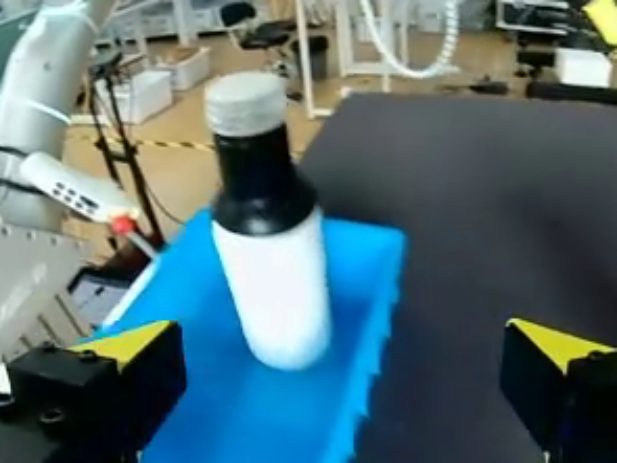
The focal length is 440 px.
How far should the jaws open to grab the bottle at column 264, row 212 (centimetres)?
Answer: 5.8 centimetres
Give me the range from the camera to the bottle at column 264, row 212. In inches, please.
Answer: 8.7 inches
